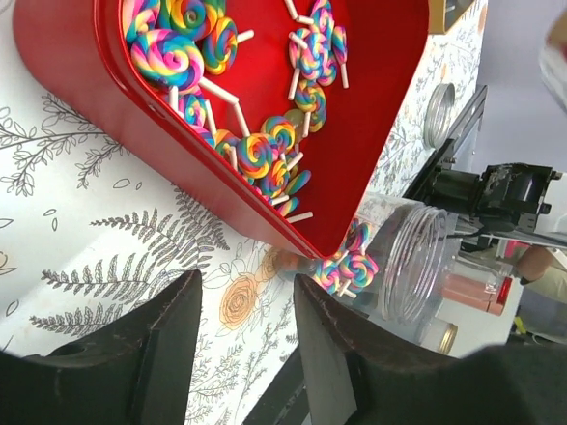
Is the lollipop at (136, 14) further left than the gripper is? Write 1 for yes and 0 for no.
1
how far ahead along the gripper direction is the lollipop at (136, 14)
Give it in centimetres. Number only.
6.1
